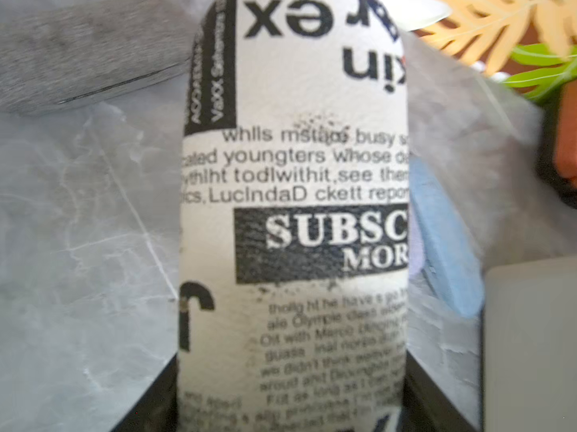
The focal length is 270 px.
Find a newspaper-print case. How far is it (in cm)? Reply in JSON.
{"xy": [291, 208], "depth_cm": 5.9}
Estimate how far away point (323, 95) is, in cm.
6.1
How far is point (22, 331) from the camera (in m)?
0.172
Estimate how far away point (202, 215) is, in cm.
6.1
